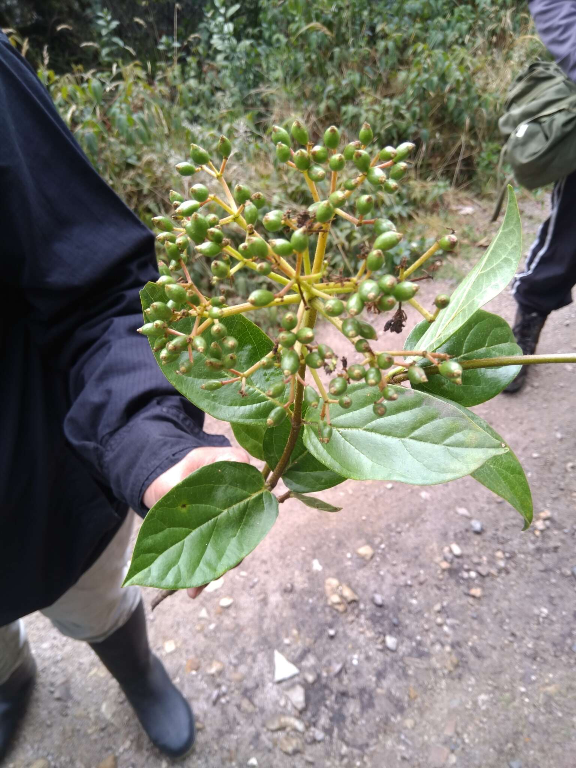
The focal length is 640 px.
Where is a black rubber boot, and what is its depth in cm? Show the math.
Pixel: (148, 687)
Endpoints: (117, 630), (185, 755)
Size in pixels = √((185 − 117)² + (755 − 630)²) = 142 px
Real size ≈ 31.0 cm
Distance from the camera = focal length × real size / size in pixels = 640 × 31.0 / 142 = 139.7 cm
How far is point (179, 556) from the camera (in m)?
0.521
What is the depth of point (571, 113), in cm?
154.9
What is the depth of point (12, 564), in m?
0.990
